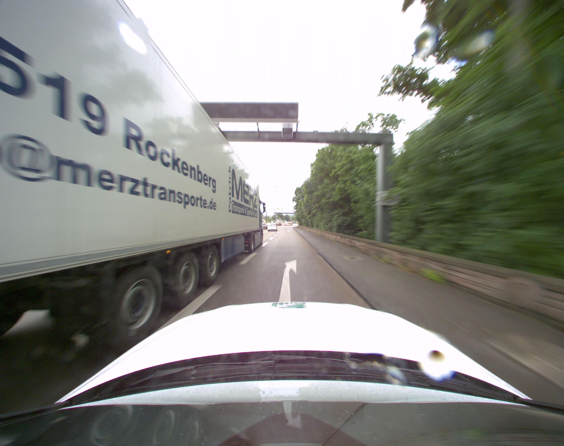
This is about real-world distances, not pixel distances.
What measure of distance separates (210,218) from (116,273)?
2.53m

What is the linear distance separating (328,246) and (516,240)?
880cm

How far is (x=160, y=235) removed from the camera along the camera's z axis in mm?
2998

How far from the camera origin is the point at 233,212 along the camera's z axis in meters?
7.04

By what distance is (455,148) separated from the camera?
4.91 m

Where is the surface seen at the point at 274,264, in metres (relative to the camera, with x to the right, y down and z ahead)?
(-0.43, 1.56, 7.85)

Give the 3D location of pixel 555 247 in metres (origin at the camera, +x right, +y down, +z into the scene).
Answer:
(4.77, 0.46, 3.73)

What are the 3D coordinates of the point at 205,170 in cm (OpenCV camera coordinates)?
(-178, -111, 467)

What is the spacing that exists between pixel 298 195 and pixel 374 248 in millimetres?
52161

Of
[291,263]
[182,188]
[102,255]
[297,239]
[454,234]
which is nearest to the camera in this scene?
[102,255]

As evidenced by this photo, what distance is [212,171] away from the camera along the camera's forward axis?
5.08 metres

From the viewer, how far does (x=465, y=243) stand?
5.45 meters

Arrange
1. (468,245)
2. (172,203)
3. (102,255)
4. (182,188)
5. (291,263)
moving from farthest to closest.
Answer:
(291,263) → (468,245) → (182,188) → (172,203) → (102,255)

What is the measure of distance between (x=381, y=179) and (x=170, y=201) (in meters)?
9.19

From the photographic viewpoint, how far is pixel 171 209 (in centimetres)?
326

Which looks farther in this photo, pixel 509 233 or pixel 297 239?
pixel 297 239

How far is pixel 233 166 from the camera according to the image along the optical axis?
278 inches

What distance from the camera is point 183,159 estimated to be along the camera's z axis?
3.75 metres

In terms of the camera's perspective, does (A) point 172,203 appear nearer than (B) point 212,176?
Yes

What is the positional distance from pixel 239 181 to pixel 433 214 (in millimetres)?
6541

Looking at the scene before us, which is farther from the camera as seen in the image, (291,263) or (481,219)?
(291,263)

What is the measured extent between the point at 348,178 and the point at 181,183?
12.9 meters

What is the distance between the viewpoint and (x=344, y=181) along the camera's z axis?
1462 centimetres
